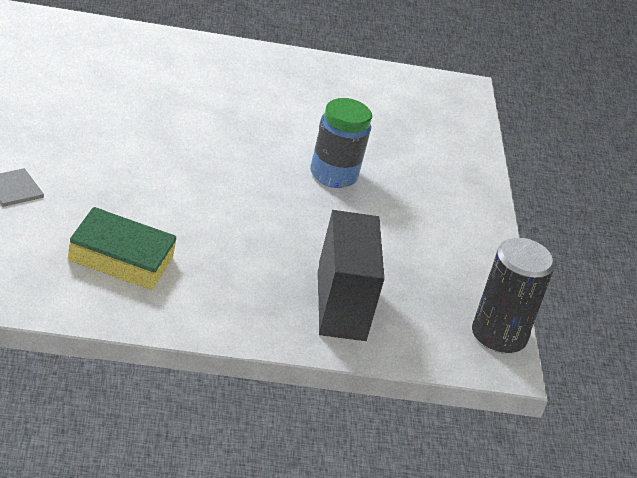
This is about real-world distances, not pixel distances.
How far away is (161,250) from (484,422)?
1305 millimetres

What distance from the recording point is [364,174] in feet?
6.769

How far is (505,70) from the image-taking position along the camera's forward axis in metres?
3.973

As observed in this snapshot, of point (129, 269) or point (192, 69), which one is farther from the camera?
point (192, 69)

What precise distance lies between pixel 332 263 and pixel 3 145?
458 mm

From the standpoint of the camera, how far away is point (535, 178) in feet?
11.930

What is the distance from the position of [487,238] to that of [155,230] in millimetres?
425

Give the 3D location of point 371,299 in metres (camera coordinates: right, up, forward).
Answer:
(0.058, -0.066, 1.778)

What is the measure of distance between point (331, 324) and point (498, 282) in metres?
0.189

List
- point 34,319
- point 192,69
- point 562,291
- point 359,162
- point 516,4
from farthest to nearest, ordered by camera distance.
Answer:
point 516,4 > point 562,291 > point 192,69 > point 359,162 > point 34,319

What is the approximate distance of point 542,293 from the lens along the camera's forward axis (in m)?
1.800

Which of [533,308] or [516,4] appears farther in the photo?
[516,4]

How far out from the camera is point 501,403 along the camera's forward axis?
180.2 centimetres

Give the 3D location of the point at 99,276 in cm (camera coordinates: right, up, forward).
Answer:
(-24.4, -4.2, 181.4)

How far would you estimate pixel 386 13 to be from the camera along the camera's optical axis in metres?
4.075

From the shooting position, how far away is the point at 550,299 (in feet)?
10.862

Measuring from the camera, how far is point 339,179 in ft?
6.606
